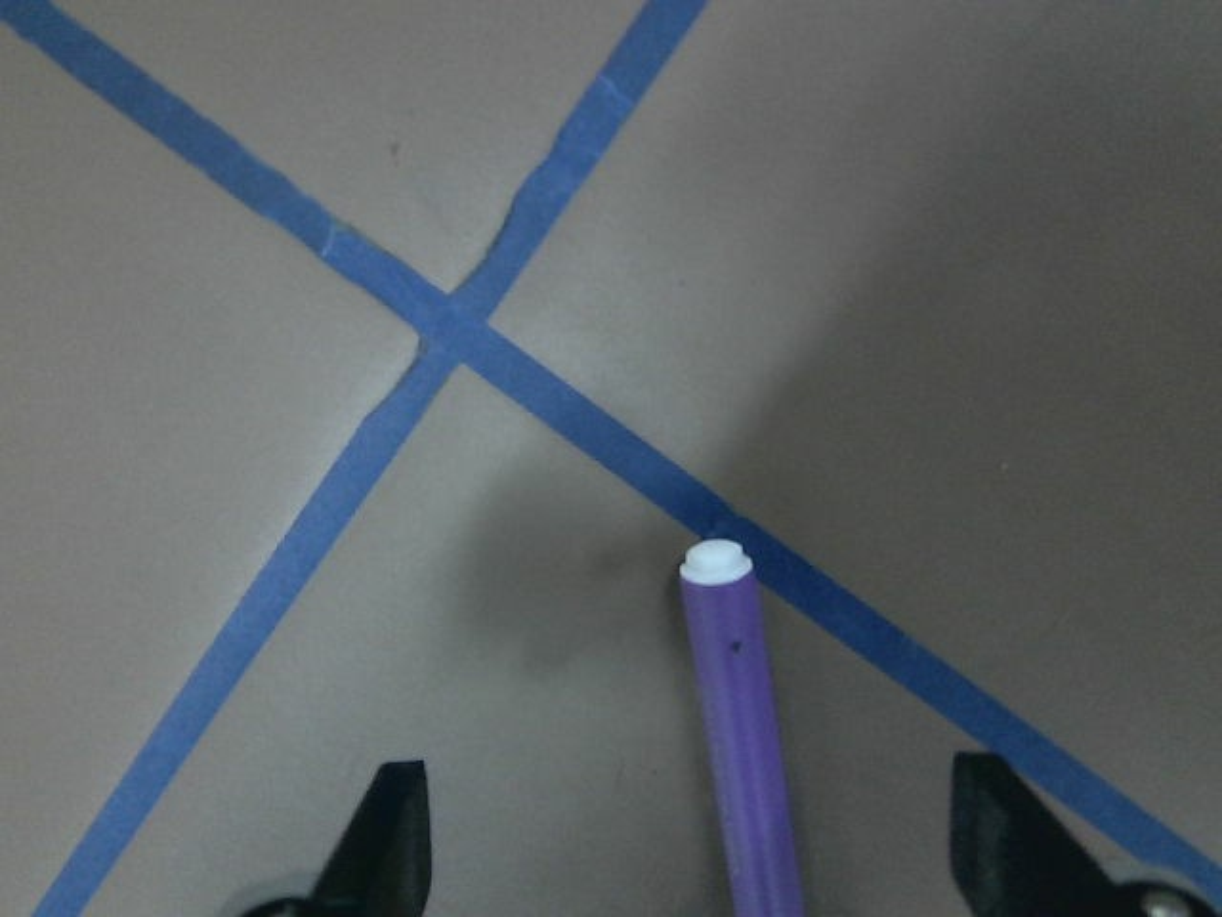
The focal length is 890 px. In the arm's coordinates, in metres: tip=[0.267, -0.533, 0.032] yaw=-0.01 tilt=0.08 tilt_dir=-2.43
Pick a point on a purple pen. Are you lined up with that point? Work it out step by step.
Purple pen: at (718, 581)
Going straight down, the gripper lands at: (682, 684)
Error right in the image: about 0.008 m
Error up in the image: about 0.028 m
Image right, in the arm's axes = (cos(yaw), sin(yaw)) = (cos(-0.01), sin(-0.01)) = (1.000, -0.010)
Image up, in the arm's axes = (-sin(yaw), cos(yaw)) = (0.010, 1.000)
Move = error right * image right + error up * image up = 0.008 * (1.000, -0.010) + 0.028 * (0.010, 1.000) = (0.008, 0.028) m
New position = tip + move = (0.267, -0.533) + (0.008, 0.028) = (0.275, -0.505) m
Length of the move = sqrt(0.008^2 + 0.028^2) = 0.029 m
Lined up (within 0.02 m)? 0.029 >= 0.02, so no
